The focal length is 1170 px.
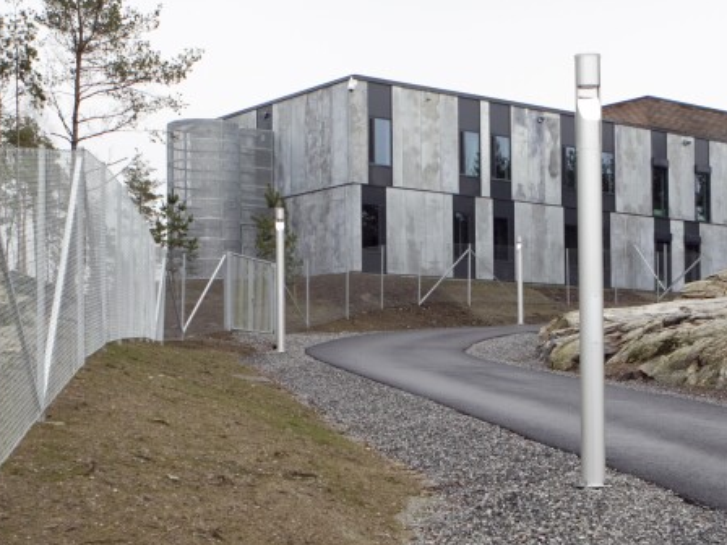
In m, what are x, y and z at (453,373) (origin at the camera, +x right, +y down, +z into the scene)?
(1.58, 1.78, 20.43)

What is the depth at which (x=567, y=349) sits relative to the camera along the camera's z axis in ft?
73.8

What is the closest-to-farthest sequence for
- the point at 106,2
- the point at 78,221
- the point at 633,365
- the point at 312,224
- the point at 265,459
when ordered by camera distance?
the point at 265,459 < the point at 78,221 < the point at 633,365 < the point at 106,2 < the point at 312,224

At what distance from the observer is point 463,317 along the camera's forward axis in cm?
4348

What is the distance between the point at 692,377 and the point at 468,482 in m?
9.00

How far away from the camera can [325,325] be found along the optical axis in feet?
129

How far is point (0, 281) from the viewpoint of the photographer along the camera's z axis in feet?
28.0

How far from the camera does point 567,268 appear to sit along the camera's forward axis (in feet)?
170

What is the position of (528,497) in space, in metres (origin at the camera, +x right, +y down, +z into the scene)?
(1.40, 1.91, 9.84)

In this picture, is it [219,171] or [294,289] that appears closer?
[294,289]

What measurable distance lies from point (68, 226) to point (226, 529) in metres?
4.79

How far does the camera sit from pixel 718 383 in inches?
706

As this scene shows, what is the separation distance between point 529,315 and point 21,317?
3737cm

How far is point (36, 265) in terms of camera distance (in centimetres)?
1005

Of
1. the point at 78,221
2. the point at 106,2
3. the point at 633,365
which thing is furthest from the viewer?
the point at 106,2

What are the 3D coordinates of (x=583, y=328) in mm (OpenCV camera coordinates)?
(2003, 508, 10575)

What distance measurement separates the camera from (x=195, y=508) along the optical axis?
857cm

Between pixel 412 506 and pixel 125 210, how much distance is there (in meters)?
10.5

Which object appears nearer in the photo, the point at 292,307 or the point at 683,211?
the point at 292,307

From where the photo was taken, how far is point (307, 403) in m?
17.0

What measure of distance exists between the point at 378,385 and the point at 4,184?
35.3 ft

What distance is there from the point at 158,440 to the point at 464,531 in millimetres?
3098

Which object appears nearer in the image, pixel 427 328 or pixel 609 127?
pixel 427 328
